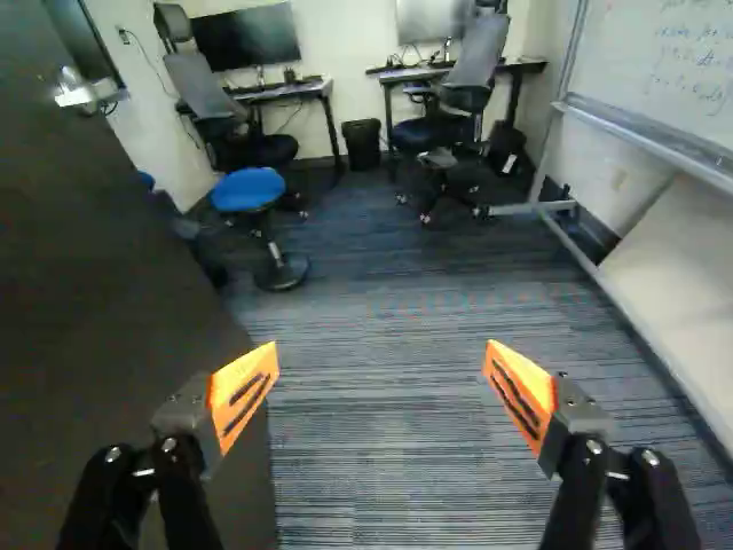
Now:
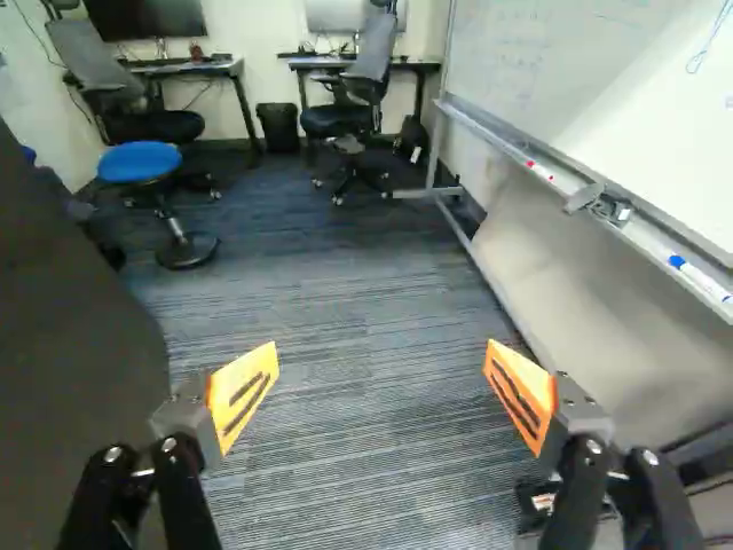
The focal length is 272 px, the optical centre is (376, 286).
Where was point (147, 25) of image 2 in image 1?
[248, 53]
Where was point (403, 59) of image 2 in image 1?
[502, 61]
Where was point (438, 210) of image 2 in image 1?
[546, 228]
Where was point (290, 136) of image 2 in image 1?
[372, 152]
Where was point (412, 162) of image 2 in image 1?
[504, 172]
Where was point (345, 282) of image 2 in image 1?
[442, 314]
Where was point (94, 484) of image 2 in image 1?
on the gripper
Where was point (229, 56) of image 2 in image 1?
[320, 78]
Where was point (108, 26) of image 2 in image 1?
[215, 57]
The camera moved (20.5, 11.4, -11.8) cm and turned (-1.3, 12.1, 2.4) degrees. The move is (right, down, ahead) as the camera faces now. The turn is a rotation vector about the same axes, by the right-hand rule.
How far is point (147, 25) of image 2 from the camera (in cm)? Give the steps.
Same point in image 1: (248, 53)
Lens distortion: too large to triangulate
Estimated depth ≈ 201.1 cm
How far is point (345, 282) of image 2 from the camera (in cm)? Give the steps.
Same point in image 1: (442, 314)
Lens distortion: small
Corrected for the turn = (442, 314) rotated by (1.3, -12.1, -2.4) degrees = (384, 306)
Parallax in x = 384 - 345 = 39 px
Pixels from centre = 384 - 376 = 8 px
Depth = (focal length × move right - pixels from centre × move ahead) / parallax = (272 × 20.5 - 8 × (-11.8)) / 39 = (5576 - (-94.4)) / 39 = 5670.4 / 39 = 145.4 cm
